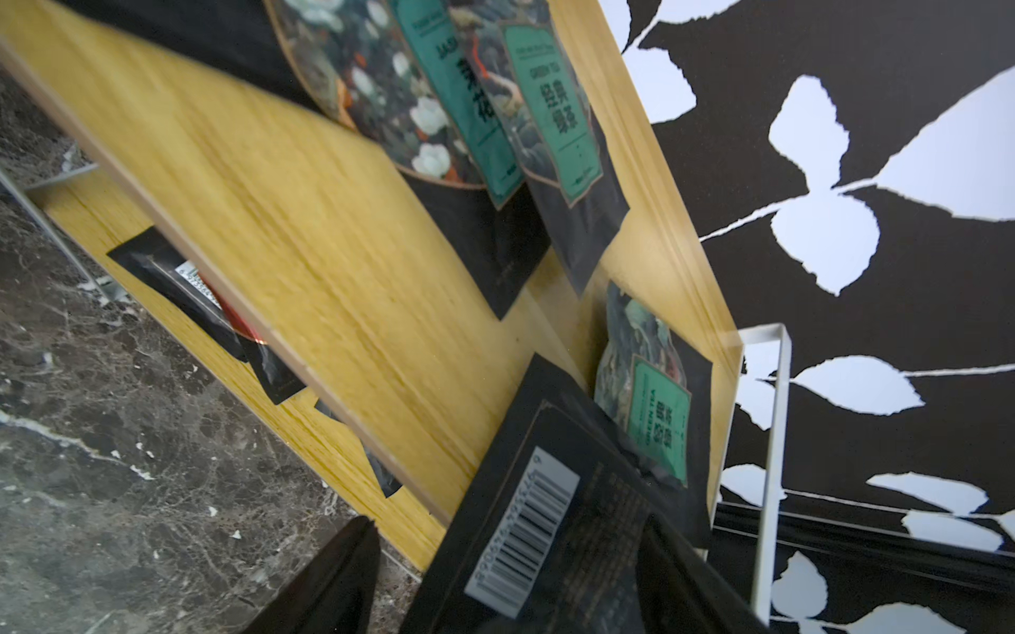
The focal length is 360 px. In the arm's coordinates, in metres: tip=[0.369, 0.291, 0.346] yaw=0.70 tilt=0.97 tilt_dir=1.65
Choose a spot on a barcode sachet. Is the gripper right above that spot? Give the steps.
Barcode sachet: at (570, 484)
Spot straight below the gripper: (505, 528)
Error right in the image: about 0.011 m
Error up in the image: about 0.010 m
Image right, in the arm's axes = (cos(yaw), sin(yaw)) = (cos(0.70), sin(0.70)) = (0.765, 0.644)
Image up, in the arm's axes = (-sin(yaw), cos(yaw)) = (-0.644, 0.765)
Move = error right * image right + error up * image up = 0.011 * (0.765, 0.644) + 0.010 * (-0.644, 0.765) = (0.002, 0.015) m
Target = tip + move = (0.369, 0.291) + (0.002, 0.015) = (0.371, 0.306) m
Distance to move = sqrt(0.002^2 + 0.015^2) = 0.015 m
Lined up (within 0.02 m)? 0.015 < 0.02, so yes
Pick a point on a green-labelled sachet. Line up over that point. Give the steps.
Green-labelled sachet: at (657, 409)
Spot straight below the gripper: (505, 528)
Error right in the image: about 0.066 m
Error up in the image: about 0.031 m
Image right, in the arm's axes = (cos(yaw), sin(yaw)) = (cos(0.70), sin(0.70)) = (0.765, 0.644)
Image up, in the arm's axes = (-sin(yaw), cos(yaw)) = (-0.644, 0.765)
Move = error right * image right + error up * image up = 0.066 * (0.765, 0.644) + 0.031 * (-0.644, 0.765) = (0.031, 0.066) m
Target = tip + move = (0.369, 0.291) + (0.031, 0.066) = (0.400, 0.357) m
Distance to move = sqrt(0.031^2 + 0.066^2) = 0.073 m
Already lined up (within 0.02 m)? 0.073 >= 0.02, so no
